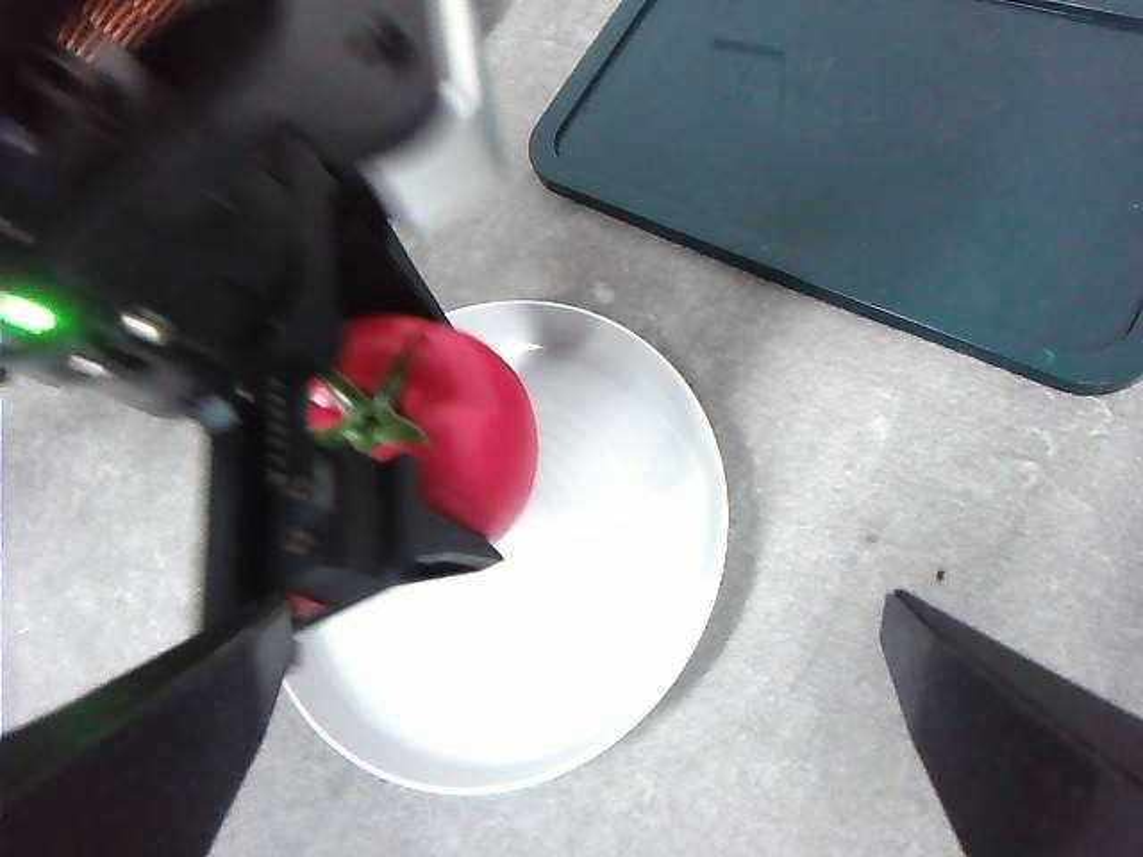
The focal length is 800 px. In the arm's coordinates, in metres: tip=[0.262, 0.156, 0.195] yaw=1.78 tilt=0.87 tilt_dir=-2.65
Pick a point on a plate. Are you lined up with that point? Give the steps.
Plate: at (486, 682)
Going straight down, the gripper lands at: (745, 728)
Gap right in the picture ≈ -0.090 m
Gap up in the picture ≈ 0.017 m
Picture right, in the arm's axes = (cos(yaw), sin(yaw)) = (cos(1.78), sin(1.78)) = (-0.208, 0.978)
Picture up, in the arm's axes = (-sin(yaw), cos(yaw)) = (-0.978, -0.208)
Move = gap right × picture right + gap up × picture up = -0.090 × (-0.208, 0.978) + 0.017 × (-0.978, -0.208) = (0.002, -0.092) m
New position = tip + move = (0.262, 0.156) + (0.002, -0.092) = (0.264, 0.064) m
Length of the move = √(0.002² + (-0.092)²) = 0.092 m
Lined up (within 0.02 m)? 0.092 ≥ 0.02, so no
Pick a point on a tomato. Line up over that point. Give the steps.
Tomato: at (415, 388)
Going straight down, the gripper lands at: (745, 728)
Gap right in the picture ≈ -0.056 m
Gap up in the picture ≈ 0.067 m
Picture right, in the arm's axes = (cos(yaw), sin(yaw)) = (cos(1.78), sin(1.78)) = (-0.208, 0.978)
Picture up, in the arm's axes = (-sin(yaw), cos(yaw)) = (-0.978, -0.208)
Move = gap right × picture right + gap up × picture up = -0.056 × (-0.208, 0.978) + 0.067 × (-0.978, -0.208) = (-0.054, -0.069) m
New position = tip + move = (0.262, 0.156) + (-0.054, -0.069) = (0.208, 0.087) m
Length of the move = √((-0.054)² + (-0.069)²) = 0.088 m
Lined up already (within 0.02 m)? 0.088 ≥ 0.02, so no
